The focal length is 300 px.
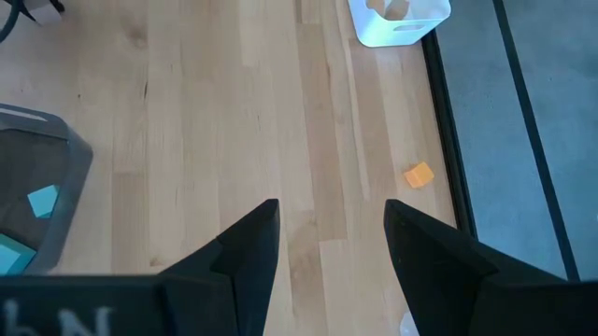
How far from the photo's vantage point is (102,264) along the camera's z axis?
389mm

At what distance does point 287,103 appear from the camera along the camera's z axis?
1.604ft

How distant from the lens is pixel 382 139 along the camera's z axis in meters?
0.514

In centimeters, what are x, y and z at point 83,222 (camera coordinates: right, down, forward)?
(-28.3, 7.3, 39.4)

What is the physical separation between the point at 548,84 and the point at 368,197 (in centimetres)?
191.6

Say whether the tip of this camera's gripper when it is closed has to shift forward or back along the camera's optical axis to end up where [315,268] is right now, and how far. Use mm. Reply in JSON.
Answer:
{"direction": "forward", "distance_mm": 339}

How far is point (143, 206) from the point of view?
1.357ft

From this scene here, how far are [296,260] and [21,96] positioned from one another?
44.5 centimetres

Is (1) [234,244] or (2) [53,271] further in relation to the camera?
(2) [53,271]

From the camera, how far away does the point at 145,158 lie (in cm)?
42.7

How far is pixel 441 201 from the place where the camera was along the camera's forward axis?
51.4cm

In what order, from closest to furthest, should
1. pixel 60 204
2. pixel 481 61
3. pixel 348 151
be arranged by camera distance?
pixel 60 204
pixel 348 151
pixel 481 61

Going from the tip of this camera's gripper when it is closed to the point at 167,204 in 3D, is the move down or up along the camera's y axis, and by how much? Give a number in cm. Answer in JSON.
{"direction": "down", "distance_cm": 3.4}

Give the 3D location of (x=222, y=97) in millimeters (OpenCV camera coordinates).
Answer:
(-117, -109, 468)

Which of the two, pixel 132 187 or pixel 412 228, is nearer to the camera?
pixel 412 228

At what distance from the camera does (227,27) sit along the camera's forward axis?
1.618 ft

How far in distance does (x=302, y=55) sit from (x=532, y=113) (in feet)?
5.781

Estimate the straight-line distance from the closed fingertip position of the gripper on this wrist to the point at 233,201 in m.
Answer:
0.349

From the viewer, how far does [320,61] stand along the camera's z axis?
1.697ft

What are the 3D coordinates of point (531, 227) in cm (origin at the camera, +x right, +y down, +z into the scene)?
(121.6, 31.3, 155.1)

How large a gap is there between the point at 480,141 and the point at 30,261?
1795 mm

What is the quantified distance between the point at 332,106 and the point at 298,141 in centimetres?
8.6

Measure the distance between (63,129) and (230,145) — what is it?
20.9cm

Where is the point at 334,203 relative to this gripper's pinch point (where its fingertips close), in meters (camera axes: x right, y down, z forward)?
(0.048, 0.038, 0.364)

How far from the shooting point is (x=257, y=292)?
0.264ft

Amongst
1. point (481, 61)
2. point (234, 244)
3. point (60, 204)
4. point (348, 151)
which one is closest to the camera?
point (234, 244)

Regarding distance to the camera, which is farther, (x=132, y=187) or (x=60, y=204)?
(x=132, y=187)
